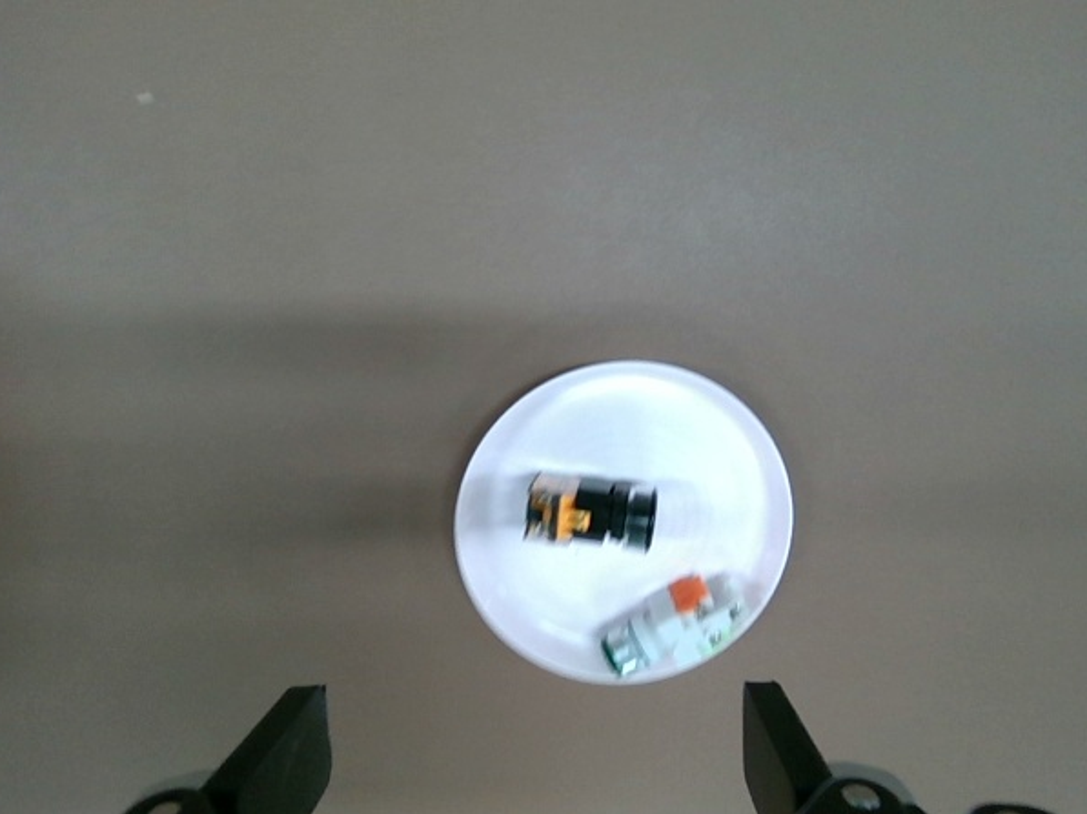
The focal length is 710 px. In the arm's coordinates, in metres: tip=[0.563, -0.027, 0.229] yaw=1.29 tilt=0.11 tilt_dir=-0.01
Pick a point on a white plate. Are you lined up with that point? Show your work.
White plate: at (660, 427)
Where the gripper would land: (544, 456)
Offset right in the image ~ 0.063 m
Offset up in the image ~ 0.015 m
Image right, in the arm's axes = (cos(yaw), sin(yaw)) = (cos(1.29), sin(1.29)) = (0.277, 0.961)
Image up, in the arm's axes = (-sin(yaw), cos(yaw)) = (-0.961, 0.277)
Move = offset right * image right + offset up * image up = 0.063 * (0.277, 0.961) + 0.015 * (-0.961, 0.277) = (0.003, 0.065) m
Goal = tip + move = (0.563, -0.027) + (0.003, 0.065) = (0.566, 0.038) m
Distance to move = sqrt(0.003**2 + 0.065**2) = 0.065 m
Lined up (within 0.02 m)? 0.065 >= 0.02, so no
